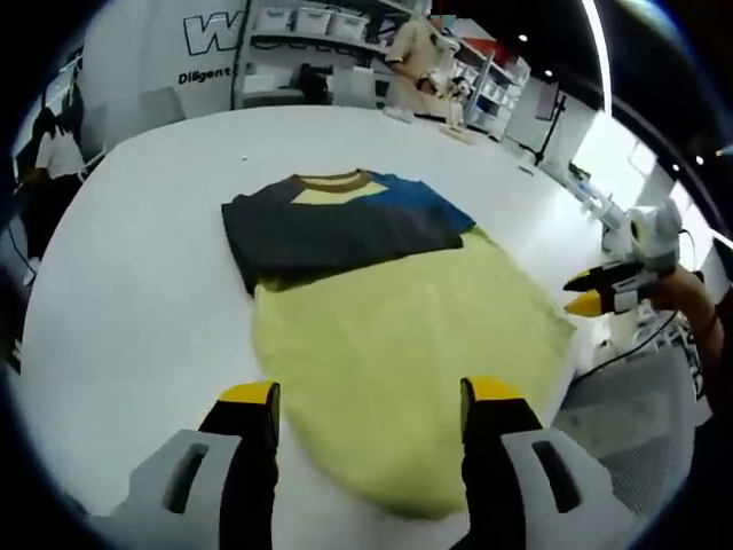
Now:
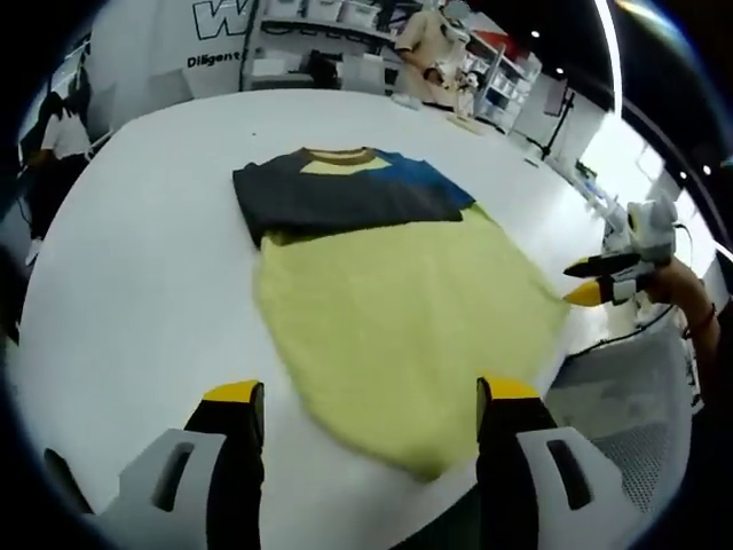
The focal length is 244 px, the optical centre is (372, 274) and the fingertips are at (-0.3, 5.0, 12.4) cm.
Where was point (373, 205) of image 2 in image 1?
[370, 237]
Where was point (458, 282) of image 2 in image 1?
[461, 316]
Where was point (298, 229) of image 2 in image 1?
[293, 273]
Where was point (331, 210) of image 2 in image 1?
[326, 246]
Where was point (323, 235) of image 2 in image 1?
[320, 277]
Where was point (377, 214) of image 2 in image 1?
[374, 248]
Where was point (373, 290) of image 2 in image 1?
[374, 335]
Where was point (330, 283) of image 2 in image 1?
[329, 331]
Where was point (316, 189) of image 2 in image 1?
[310, 223]
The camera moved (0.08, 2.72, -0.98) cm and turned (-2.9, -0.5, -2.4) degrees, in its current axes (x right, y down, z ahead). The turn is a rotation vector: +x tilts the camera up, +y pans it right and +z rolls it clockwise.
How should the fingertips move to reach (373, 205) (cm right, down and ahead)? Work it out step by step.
Match in image 1: (370, 237)
Lens distortion: too large to triangulate
Depth ≈ 28.7 cm
Right of the camera ≈ 0.2 cm
Down from the camera ≈ -8.4 cm
From the fingertips = (right, down, depth) − fingertips = (0.2, -8.4, 28.7) − (-0.3, 5.0, 12.4) = (0.5, -13.4, 16.3) cm
Between the fingers? no
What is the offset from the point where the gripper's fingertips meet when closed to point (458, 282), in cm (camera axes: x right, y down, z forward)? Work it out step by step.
Match in image 1: (461, 316)
Lens distortion: too large to triangulate
Depth ≈ 24.9 cm
Right of the camera ≈ 9.2 cm
Down from the camera ≈ 0.8 cm
From the fingertips = (right, down, depth) − fingertips = (9.2, 0.8, 24.9) − (-0.3, 5.0, 12.4) = (9.5, -4.2, 12.5) cm
Between the fingers? no
